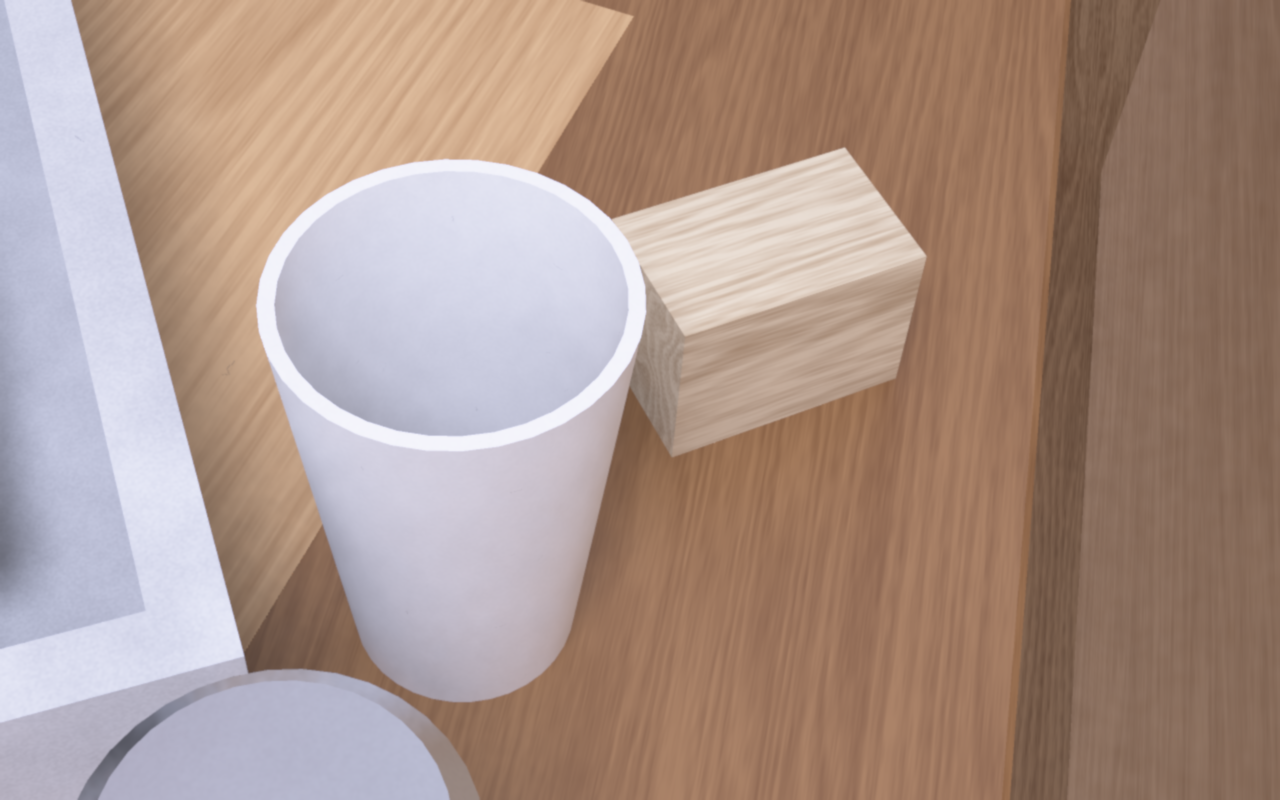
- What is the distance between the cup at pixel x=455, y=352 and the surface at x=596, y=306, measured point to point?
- 1.7 inches
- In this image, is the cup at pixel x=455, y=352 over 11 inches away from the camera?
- Yep
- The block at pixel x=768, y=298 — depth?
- 16.1 inches
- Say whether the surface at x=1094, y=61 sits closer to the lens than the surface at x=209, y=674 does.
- Nope
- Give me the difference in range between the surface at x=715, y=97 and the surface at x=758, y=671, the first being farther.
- 4.4 inches
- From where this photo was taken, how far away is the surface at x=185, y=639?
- 12.3 inches
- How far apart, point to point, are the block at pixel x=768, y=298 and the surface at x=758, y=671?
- 3.2 inches
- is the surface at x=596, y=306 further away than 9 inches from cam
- Yep
